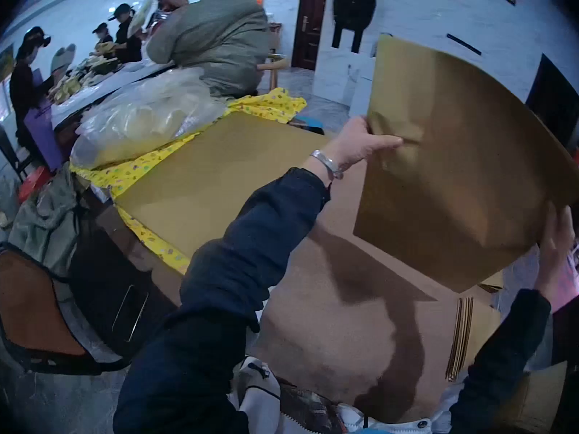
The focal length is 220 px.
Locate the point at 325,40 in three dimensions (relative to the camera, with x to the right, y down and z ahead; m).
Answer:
(0.442, -2.225, 2.113)

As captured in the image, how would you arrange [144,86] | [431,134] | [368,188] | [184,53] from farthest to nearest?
[184,53] > [144,86] > [368,188] > [431,134]

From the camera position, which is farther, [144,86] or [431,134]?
[144,86]

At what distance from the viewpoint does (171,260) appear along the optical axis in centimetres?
44.9

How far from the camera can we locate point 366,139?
0.293 metres

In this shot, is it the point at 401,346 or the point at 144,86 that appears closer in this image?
the point at 401,346

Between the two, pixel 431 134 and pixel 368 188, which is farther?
pixel 368 188

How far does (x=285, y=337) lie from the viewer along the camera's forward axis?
0.431 meters

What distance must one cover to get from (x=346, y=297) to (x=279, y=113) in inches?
34.89

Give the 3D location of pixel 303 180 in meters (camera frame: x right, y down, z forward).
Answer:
(0.018, -0.048, 0.294)

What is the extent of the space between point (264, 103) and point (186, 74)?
0.417 meters

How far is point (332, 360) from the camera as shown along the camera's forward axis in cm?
40.7

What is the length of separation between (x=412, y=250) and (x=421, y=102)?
315 mm

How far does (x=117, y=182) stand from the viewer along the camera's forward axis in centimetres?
57.7

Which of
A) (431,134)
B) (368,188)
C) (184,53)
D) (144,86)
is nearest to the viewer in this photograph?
(431,134)

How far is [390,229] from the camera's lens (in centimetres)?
44.3

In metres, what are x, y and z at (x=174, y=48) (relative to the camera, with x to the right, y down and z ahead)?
(-0.574, -0.842, 0.752)

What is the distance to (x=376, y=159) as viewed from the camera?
334 mm

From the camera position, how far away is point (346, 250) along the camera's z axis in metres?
0.601

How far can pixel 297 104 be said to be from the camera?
3.411 feet

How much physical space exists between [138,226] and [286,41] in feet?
15.052

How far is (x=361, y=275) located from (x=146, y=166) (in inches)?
31.41

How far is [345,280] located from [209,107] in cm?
88.9
